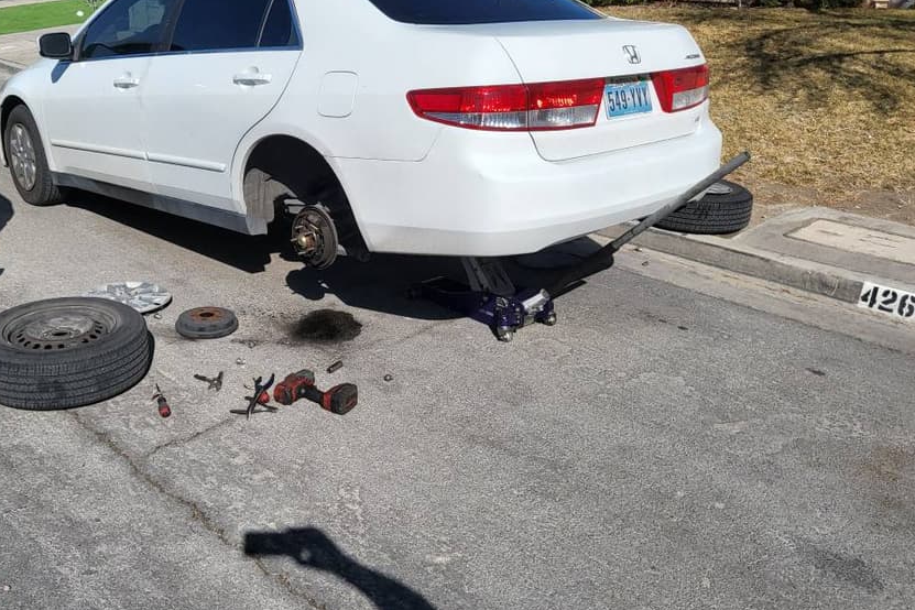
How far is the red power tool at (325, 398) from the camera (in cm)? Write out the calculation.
Edge pixels: (275, 386), (358, 400)
True size parallel to the image plane ≈ 35.9 cm
Apparent size = √((358 − 275)² + (400 − 386)²) = 84 px
Focal length ≈ 960 px
Depth = focal length × true size ÷ apparent size = 960 × 35.9 ÷ 84 = 410.3 cm
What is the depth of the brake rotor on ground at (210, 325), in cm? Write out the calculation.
Edge pixels: (174, 325), (238, 322)
True size parallel to the image plane ≈ 32.0 cm
Apparent size = √((238 − 174)² + (325 − 322)²) = 64 px
Depth = focal length × true size ÷ apparent size = 960 × 32.0 ÷ 64 = 480.0 cm
